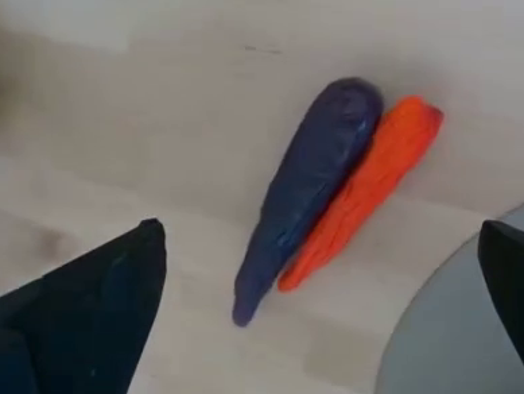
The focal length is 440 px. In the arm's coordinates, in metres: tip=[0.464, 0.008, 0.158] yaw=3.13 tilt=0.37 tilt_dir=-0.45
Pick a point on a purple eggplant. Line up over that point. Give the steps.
Purple eggplant: pixel (332, 138)
Where the gripper would land: (386, 152)
Offset right in the image ≈ -0.028 m
Offset up in the image ≈ 0.007 m
Image right, in the arm's axes = (cos(yaw), sin(yaw)) = (cos(3.13), sin(3.13)) = (-1.000, 0.012)
Image up, in the arm's axes = (-sin(yaw), cos(yaw)) = (-0.012, -1.000)
Move = offset right × image right + offset up × image up = -0.028 × (-1.000, 0.012) + 0.007 × (-0.012, -1.000) = (0.028, -0.007) m
Goal = tip + move = (0.464, 0.008) + (0.028, -0.007) = (0.492, 0.001) m
Distance to move = √(0.028² + (-0.007)²) = 0.029 m
Lined up before the move (within 0.02 m)? 0.029 ≥ 0.02, so no
